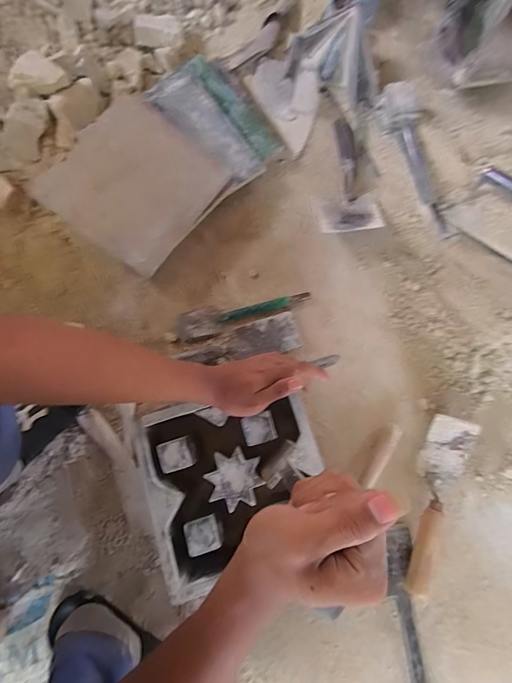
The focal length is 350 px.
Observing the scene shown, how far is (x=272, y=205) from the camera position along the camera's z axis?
696mm

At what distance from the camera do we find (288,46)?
757mm

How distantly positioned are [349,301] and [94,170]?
0.504 metres

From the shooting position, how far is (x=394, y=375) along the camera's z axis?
62.0 cm

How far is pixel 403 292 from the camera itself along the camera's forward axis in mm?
640

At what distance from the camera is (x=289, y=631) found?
0.532m

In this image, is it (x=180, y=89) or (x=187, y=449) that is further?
(x=180, y=89)

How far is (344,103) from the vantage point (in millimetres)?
736

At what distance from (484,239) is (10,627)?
993mm

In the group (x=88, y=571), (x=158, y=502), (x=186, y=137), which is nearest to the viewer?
(x=158, y=502)

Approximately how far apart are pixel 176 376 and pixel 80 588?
42.7 cm

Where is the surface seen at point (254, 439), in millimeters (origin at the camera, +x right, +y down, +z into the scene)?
(-2, 131, 465)

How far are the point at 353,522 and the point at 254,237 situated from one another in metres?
0.577

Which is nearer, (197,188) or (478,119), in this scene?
(197,188)

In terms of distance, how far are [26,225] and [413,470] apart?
83.6 centimetres

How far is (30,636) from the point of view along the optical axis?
1.756 feet

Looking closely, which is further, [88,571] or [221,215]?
[221,215]

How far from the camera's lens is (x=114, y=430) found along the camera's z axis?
599 millimetres

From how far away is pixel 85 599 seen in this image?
1.770 ft

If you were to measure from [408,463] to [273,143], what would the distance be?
632 mm

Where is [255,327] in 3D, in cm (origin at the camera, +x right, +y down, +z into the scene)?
(-0.1, -2.5, 63.3)

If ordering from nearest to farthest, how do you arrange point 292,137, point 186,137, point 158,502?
point 158,502 → point 186,137 → point 292,137

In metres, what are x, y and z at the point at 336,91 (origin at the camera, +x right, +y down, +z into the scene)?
(0.171, -0.530, 0.741)
